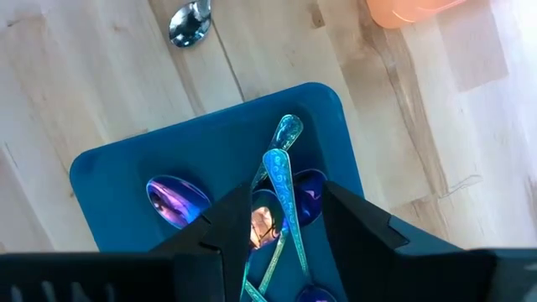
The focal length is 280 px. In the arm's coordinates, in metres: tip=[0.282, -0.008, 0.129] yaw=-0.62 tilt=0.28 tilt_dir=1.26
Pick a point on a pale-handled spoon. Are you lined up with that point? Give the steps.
Pale-handled spoon: pixel (277, 163)
Spot straight below the gripper: (293, 159)
Offset right in the picture ≈ -0.013 m
Offset up in the picture ≈ 0.001 m
Picture right, in the arm's axes = (cos(yaw), sin(yaw)) = (cos(-0.62), sin(-0.62)) = (0.814, -0.581)
Picture up, in the arm's axes = (-sin(yaw), cos(yaw)) = (0.581, 0.814)
Move = offset right × picture right + offset up × picture up = -0.013 × (0.814, -0.581) + 0.001 × (0.581, 0.814) = (-0.010, 0.008) m
Goal = tip + move = (0.282, -0.008) + (-0.010, 0.008) = (0.272, 0.000) m
Distance to move = √((-0.010)² + 0.008²) = 0.013 m
Lined up (within 0.02 m)? 0.013 < 0.02, so yes
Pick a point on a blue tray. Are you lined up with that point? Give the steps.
Blue tray: pixel (207, 150)
Spot straight below the gripper: (293, 159)
Offset right in the picture ≈ -0.075 m
Offset up in the picture ≈ 0.008 m
Picture right, in the arm's axes = (cos(yaw), sin(yaw)) = (cos(-0.62), sin(-0.62)) = (0.814, -0.581)
Picture up, in the arm's axes = (-sin(yaw), cos(yaw)) = (0.581, 0.814)
Move = offset right × picture right + offset up × picture up = -0.075 × (0.814, -0.581) + 0.008 × (0.581, 0.814) = (-0.056, 0.050) m
Goal = tip + move = (0.282, -0.008) + (-0.056, 0.050) = (0.226, 0.042) m
Distance to move = √((-0.056)² + 0.050²) = 0.075 m
Lined up (within 0.02 m)? 0.075 ≥ 0.02, so no
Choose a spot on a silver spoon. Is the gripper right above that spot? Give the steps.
Silver spoon: pixel (190, 19)
Spot straight below the gripper: (293, 159)
Offset right in the picture ≈ -0.086 m
Offset up in the picture ≈ 0.118 m
Picture right, in the arm's axes = (cos(yaw), sin(yaw)) = (cos(-0.62), sin(-0.62)) = (0.814, -0.581)
Picture up, in the arm's axes = (-sin(yaw), cos(yaw)) = (0.581, 0.814)
Move = offset right × picture right + offset up × picture up = -0.086 × (0.814, -0.581) + 0.118 × (0.581, 0.814) = (-0.001, 0.146) m
Goal = tip + move = (0.282, -0.008) + (-0.001, 0.146) = (0.281, 0.138) m
Distance to move = √((-0.001)² + 0.146²) = 0.146 m
Lined up (within 0.02 m)? 0.146 ≥ 0.02, so no
